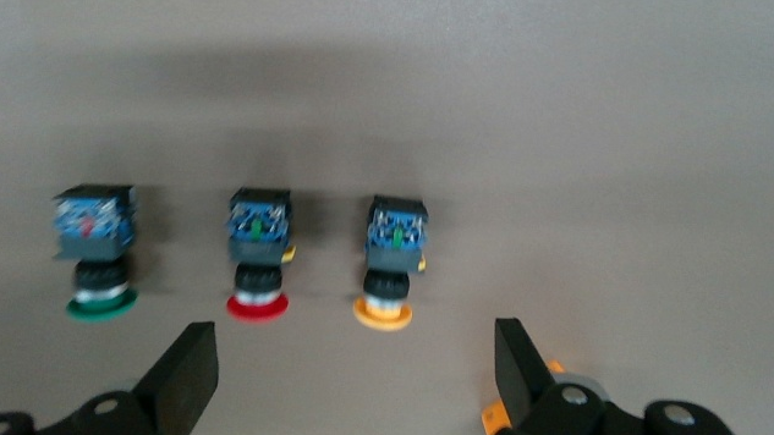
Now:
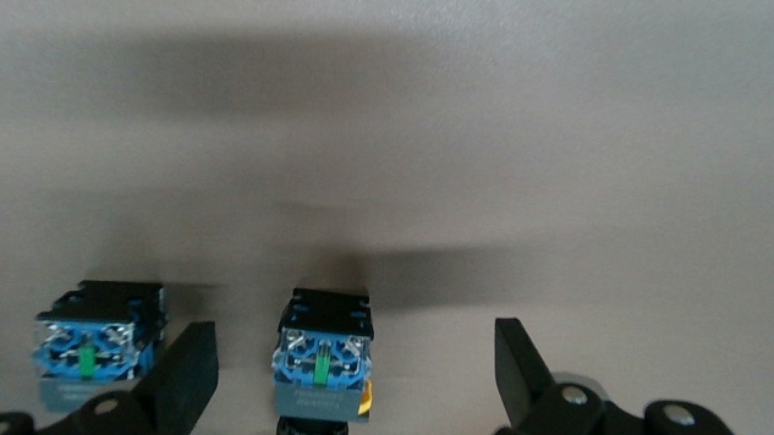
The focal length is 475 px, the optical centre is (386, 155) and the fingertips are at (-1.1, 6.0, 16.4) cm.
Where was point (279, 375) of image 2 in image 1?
[371, 242]
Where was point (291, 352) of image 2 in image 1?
[379, 226]
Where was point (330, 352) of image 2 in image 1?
[403, 227]
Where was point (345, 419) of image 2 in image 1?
[408, 272]
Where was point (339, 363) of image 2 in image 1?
[407, 235]
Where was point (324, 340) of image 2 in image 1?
[400, 218]
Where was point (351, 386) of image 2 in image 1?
[414, 251]
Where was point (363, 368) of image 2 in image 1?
[422, 239]
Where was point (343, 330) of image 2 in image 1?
[412, 210]
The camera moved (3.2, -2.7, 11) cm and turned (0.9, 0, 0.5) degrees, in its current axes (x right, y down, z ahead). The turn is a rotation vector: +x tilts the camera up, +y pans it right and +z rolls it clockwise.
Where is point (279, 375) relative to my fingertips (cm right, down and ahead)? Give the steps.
In image 1: (371, 242)
Lens distortion: small
Corrected for the turn = (371, 242) rotated by (-0.9, 0, -0.5) degrees = (372, 250)
Parallax in y = 250 - 375 = -125 px
Pixels from centre = 250 - 155 = 95 px
Depth = (focal length * move down - pixels from centre * move ahead) / parallax = (475 * (-2.7) - 95 * 11) / (-125) = (-1282.5 - 1045) / (-125) = -2327.5 / (-125) = 18.6 cm
Right of the camera = (x - centre x) * depth / focal length = (279 - 386) * 18.6 / 475 = -4.2 cm
Down from the camera = (y - centre y) * depth / focal length = (375 - 155) * 18.6 / 475 = 8.6 cm
Offset = (right, down, depth) - fingertips = (-4.2, 8.6, 18.6) - (-1.1, 6.0, 16.4) = (-3.1, 2.6, 2.2) cm
Is that point where the fingertips would close? no
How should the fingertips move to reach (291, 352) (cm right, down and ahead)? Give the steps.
In image 1: (379, 226)
Lens distortion: small
Corrected for the turn = (379, 226) rotated by (-0.9, 0, -0.5) degrees = (380, 234)
Parallax in y = 234 - 352 = -118 px
Pixels from centre = 234 - 155 = 79 px
Depth = (focal length * move down - pixels from centre * move ahead) / parallax = (475 * (-2.7) - 79 * 11) / (-118) = (-1282.5 - 869) / (-118) = -2151.5 / (-118) = 18.2 cm
Right of the camera = (x - centre x) * depth / focal length = (291 - 386) * 18.2 / 475 = -3.6 cm
Down from the camera = (y - centre y) * depth / focal length = (352 - 155) * 18.2 / 475 = 7.5 cm
Offset = (right, down, depth) - fingertips = (-3.6, 7.5, 18.2) - (-1.1, 6.0, 16.4) = (-2.5, 1.5, 1.8) cm
Is that point where the fingertips would close? no
